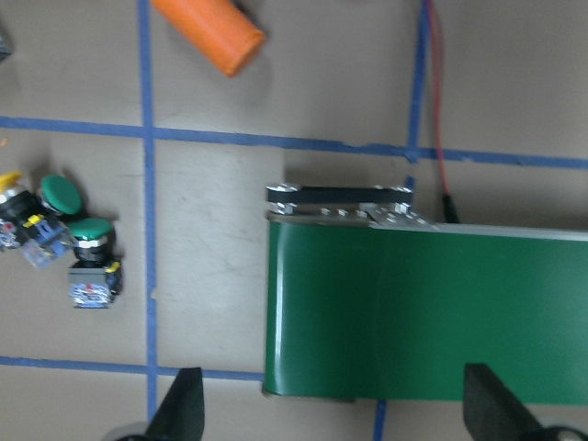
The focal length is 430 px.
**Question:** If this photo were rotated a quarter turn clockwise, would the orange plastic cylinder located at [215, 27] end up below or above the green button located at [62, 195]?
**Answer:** below

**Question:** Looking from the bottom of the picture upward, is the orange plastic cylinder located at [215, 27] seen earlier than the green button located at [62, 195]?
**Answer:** no

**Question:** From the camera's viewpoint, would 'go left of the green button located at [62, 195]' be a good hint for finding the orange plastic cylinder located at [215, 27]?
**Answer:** no

